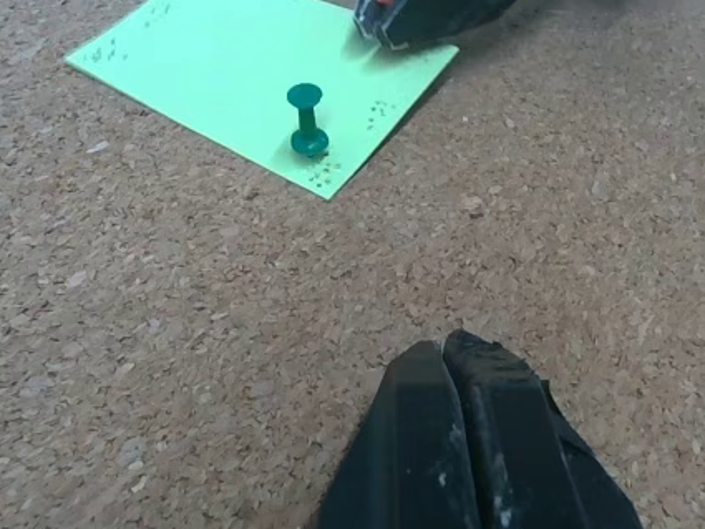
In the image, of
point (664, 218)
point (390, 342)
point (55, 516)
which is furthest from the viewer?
point (664, 218)

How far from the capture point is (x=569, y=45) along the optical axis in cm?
17.7

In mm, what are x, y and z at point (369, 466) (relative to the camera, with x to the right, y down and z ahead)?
(2, 22, 70)

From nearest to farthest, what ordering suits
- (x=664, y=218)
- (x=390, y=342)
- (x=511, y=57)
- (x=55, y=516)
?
1. (x=55, y=516)
2. (x=390, y=342)
3. (x=664, y=218)
4. (x=511, y=57)

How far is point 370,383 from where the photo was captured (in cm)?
10.2

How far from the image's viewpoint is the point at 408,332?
0.109m

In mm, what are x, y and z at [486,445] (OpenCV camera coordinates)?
(14, 19, 66)

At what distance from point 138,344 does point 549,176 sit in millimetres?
90

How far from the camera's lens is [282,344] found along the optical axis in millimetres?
107

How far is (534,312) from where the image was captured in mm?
114

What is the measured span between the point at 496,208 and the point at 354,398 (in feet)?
0.175

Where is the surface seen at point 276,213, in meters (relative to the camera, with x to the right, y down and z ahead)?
(-0.015, -0.010, 0.128)

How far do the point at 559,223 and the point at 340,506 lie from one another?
83 mm

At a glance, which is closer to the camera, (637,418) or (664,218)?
(637,418)

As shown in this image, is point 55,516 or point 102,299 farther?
point 102,299

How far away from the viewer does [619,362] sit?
0.107m

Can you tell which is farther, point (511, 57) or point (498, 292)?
point (511, 57)

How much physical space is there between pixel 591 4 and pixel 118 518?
186 millimetres

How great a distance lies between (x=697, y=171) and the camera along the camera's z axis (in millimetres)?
143

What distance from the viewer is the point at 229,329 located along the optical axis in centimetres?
10.9

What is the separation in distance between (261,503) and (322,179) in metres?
0.068

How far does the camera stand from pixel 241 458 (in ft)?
0.306

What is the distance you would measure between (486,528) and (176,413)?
0.055 metres
